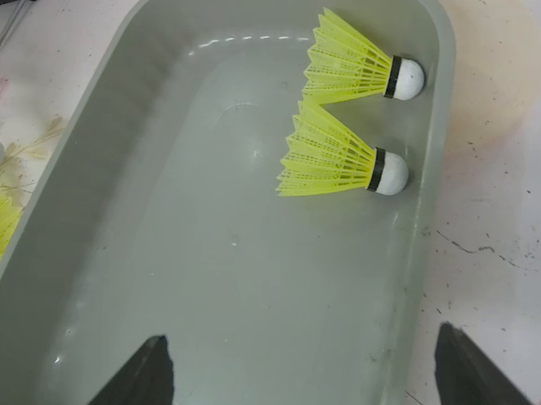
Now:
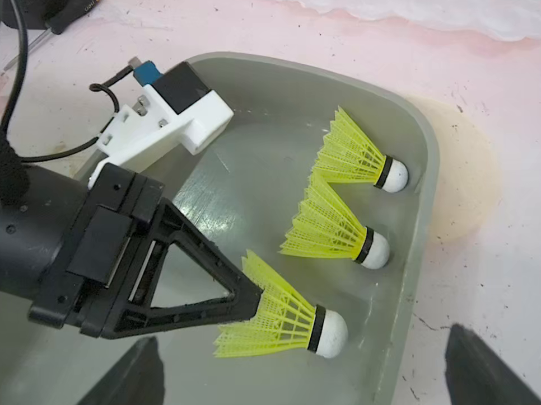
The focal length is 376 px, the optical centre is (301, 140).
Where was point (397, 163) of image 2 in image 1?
[409, 63]
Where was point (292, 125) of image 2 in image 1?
[283, 43]
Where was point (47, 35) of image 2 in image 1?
[25, 4]
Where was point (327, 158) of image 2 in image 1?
[317, 76]
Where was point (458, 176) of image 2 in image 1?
[490, 62]
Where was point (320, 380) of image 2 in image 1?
[343, 324]
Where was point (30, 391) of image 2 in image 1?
[69, 363]
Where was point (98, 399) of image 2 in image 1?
on the gripper
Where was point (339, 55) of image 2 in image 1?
out of view
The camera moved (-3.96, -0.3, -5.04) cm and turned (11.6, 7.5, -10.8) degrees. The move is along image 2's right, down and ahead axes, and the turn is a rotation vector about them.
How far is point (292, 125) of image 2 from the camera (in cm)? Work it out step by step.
In image 1: (283, 43)
Lens distortion: small, but non-square pixels can throw off triangulation
Estimated depth ≈ 37.3 cm
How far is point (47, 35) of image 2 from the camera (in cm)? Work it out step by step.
In image 1: (25, 4)
Lens distortion: small, but non-square pixels can throw off triangulation
Estimated depth ≈ 49.8 cm
